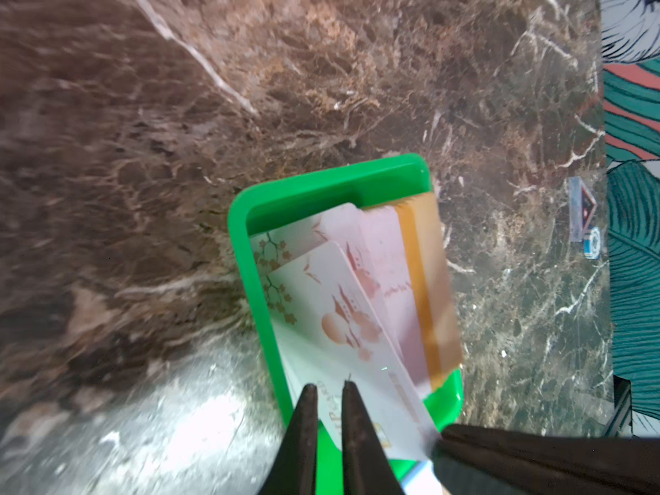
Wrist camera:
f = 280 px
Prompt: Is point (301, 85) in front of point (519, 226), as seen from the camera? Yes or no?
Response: Yes.

